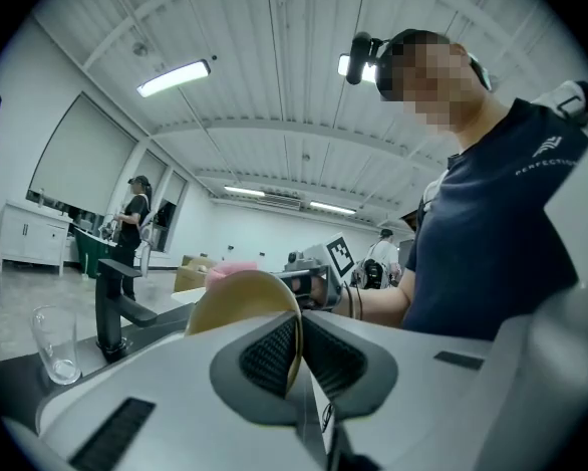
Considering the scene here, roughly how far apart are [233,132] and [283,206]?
264.8 centimetres

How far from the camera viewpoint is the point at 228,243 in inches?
182.45

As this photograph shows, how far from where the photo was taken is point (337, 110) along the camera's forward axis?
1.581m

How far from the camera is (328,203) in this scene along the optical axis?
4201 mm

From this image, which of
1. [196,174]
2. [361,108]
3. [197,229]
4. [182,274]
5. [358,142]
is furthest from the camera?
[197,229]

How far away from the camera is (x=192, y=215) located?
13.172ft

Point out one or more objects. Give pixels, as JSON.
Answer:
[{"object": "bowl", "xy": [242, 297]}]

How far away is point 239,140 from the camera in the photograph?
2.441m

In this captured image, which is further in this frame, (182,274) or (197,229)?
(197,229)

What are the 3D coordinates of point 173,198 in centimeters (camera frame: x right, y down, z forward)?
(-326.2, -101.9, 340.2)

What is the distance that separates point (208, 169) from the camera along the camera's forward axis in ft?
11.871

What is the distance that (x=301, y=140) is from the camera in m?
2.243

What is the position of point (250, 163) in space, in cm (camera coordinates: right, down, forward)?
(-98.3, -163.9, 317.5)

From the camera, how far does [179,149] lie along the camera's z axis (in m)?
2.766

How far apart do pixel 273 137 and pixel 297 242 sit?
3.078m

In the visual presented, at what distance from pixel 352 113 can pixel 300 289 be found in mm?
2247

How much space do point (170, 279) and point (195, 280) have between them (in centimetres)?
121.0

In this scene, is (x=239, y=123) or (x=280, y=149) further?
(x=280, y=149)
